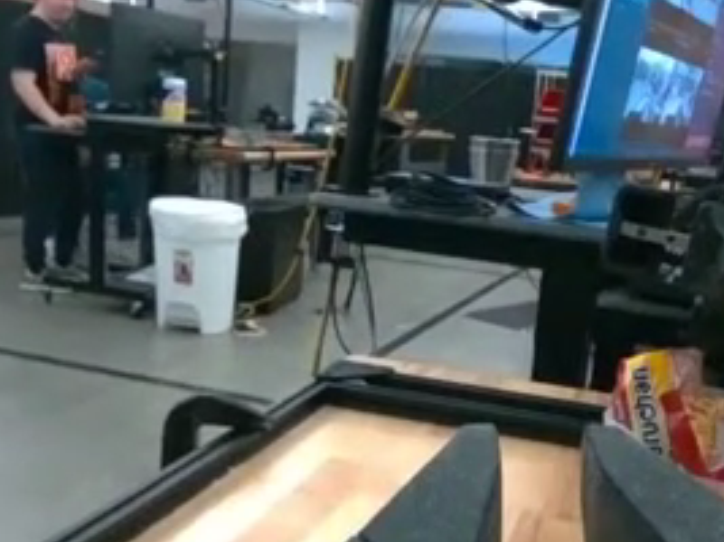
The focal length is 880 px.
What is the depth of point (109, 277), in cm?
448.0
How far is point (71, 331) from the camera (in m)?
3.908
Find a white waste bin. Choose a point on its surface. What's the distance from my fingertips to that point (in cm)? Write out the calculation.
Where the fingertips would meet: pixel (544, 463), depth ≈ 11.0 cm
White waste bin: pixel (199, 223), depth ≈ 401.0 cm
Ahead = object depth - fingertip depth = 401.0 - 11.0 = 390.0 cm
Right of the fingertips ≈ -121.3 cm
Down from the fingertips ≈ -41.1 cm
Straight-line distance = sqrt(ahead^2 + right^2 + down^2) = sqrt(390.0^2 + (-121.3)^2 + (-41.1)^2) = 410.5 cm
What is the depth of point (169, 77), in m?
4.330
